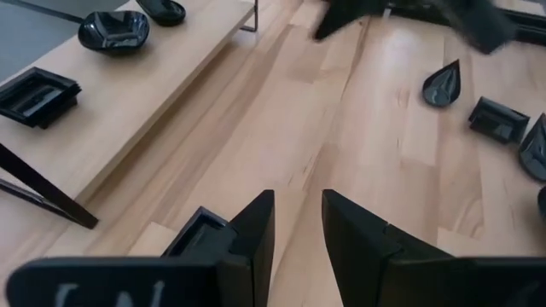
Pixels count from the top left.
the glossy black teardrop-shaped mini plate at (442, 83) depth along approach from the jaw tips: 31.7 cm
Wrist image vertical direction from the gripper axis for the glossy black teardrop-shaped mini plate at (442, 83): up
